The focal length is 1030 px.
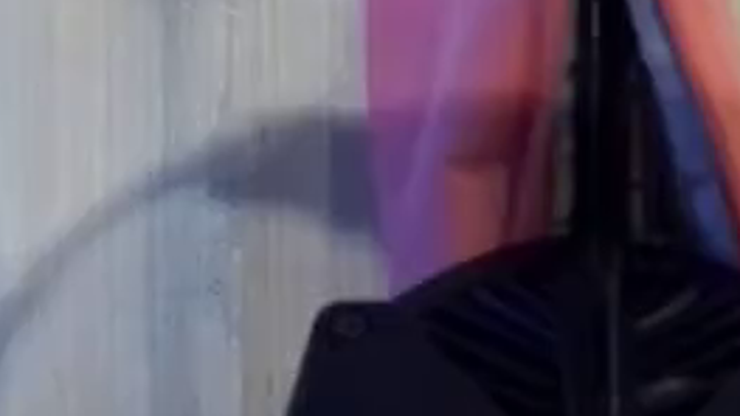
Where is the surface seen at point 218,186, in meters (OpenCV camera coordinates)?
(-0.037, -0.006, 0.277)

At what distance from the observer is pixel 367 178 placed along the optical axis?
273 millimetres

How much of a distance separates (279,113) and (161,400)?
79mm

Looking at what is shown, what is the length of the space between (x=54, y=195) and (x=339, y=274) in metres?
0.072

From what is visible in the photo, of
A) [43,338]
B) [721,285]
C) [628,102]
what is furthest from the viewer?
[43,338]

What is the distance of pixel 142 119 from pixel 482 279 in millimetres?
130

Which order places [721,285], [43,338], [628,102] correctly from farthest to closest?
[43,338], [628,102], [721,285]

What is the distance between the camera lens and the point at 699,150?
180mm

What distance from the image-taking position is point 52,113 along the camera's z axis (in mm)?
279

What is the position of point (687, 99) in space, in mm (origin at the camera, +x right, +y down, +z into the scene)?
(57, -20, 179)

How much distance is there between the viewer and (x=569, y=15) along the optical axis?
0.186 metres

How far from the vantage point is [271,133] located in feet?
0.899

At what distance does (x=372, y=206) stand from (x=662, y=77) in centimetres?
10.9

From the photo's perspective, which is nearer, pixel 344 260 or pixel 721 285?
pixel 721 285

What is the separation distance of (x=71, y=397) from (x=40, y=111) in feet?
0.239

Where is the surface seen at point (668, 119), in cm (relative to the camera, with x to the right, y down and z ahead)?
(5.4, -1.6, 18.1)

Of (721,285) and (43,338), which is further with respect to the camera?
(43,338)

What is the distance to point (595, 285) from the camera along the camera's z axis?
0.173 metres

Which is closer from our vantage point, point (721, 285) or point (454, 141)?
point (721, 285)

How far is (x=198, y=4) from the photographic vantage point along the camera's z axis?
0.896 ft

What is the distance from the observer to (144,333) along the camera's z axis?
0.281 meters

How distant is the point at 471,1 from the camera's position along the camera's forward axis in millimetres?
197

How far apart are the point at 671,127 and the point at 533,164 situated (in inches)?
1.06
